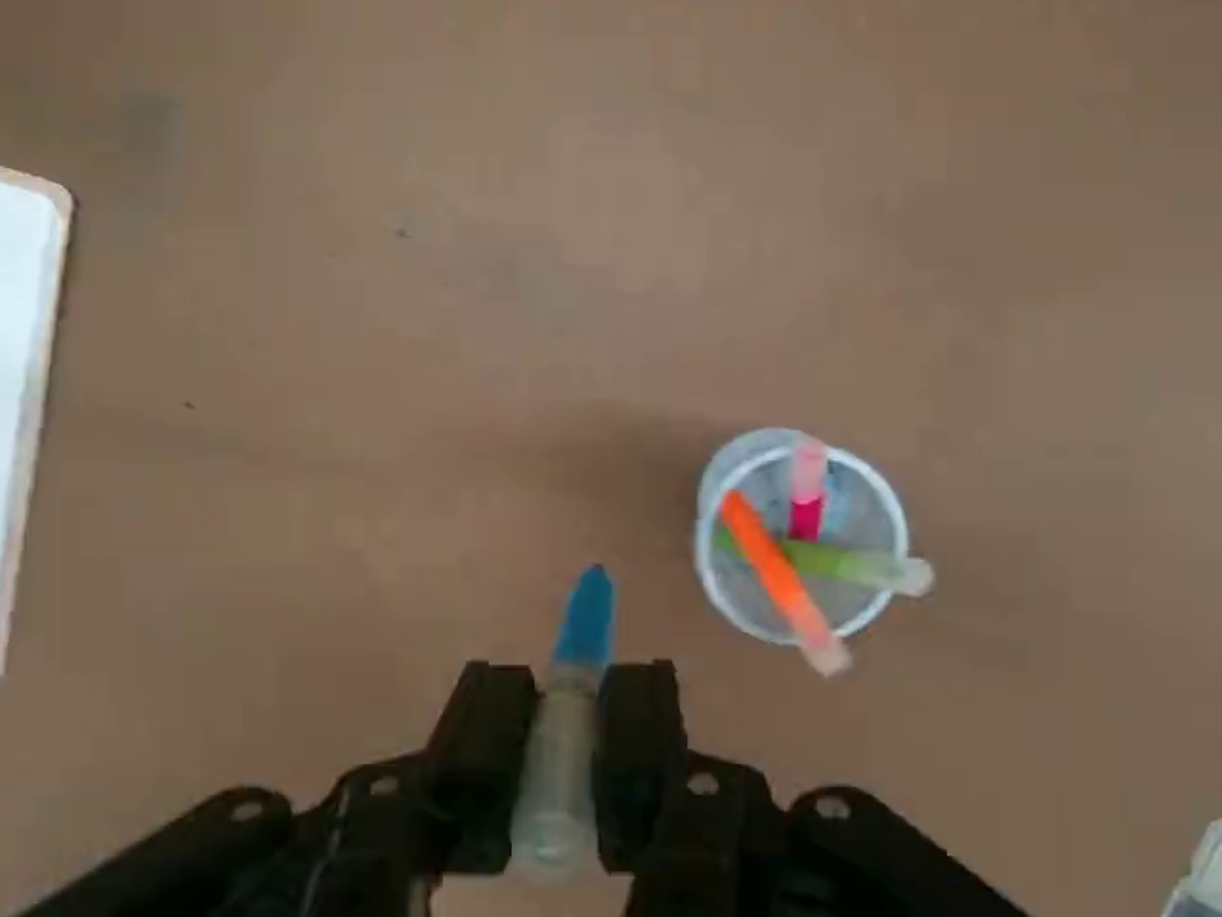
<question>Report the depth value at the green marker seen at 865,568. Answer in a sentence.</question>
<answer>The camera is 0.318m from the green marker seen at 865,568.</answer>
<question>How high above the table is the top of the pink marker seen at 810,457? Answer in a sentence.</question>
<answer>Its top is 0.106m up.</answer>
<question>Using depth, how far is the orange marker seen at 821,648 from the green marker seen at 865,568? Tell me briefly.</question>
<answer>Close to 0.040m.</answer>
